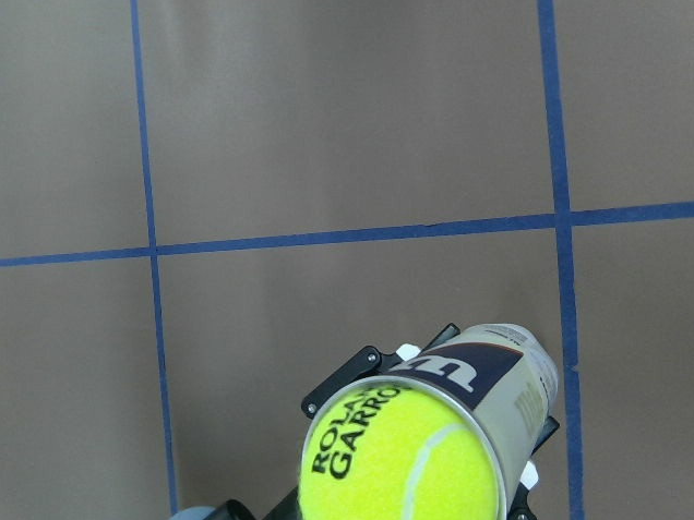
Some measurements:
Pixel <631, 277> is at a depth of 330 mm.
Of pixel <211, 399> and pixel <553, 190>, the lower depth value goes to pixel <553, 190>.
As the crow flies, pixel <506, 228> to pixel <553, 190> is 41 mm.
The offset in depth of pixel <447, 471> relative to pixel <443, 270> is -244 mm.
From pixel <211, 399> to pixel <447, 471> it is 408 mm.
